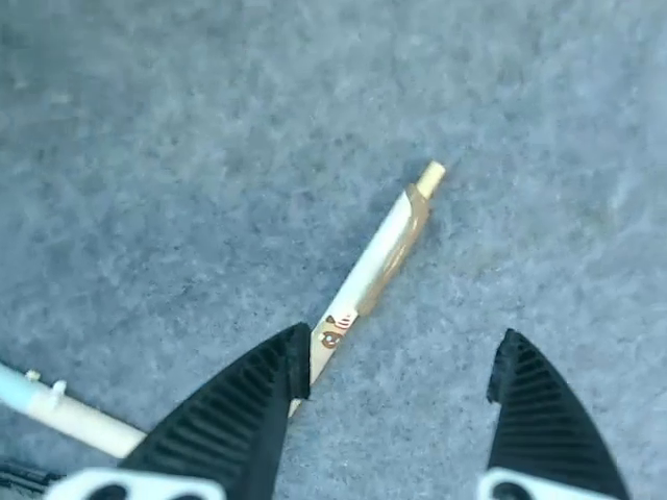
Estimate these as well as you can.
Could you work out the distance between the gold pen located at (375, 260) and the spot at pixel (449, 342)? About 4.6 centimeters.
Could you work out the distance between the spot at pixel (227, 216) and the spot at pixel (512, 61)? About 11.4 centimeters.
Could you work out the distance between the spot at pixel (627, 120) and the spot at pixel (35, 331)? About 23.7 centimeters.
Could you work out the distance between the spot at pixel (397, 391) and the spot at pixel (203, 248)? About 9.5 centimeters.
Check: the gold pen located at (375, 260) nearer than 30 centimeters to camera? yes
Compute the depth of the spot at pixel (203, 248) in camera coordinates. Somewhere near 18.1 centimeters.
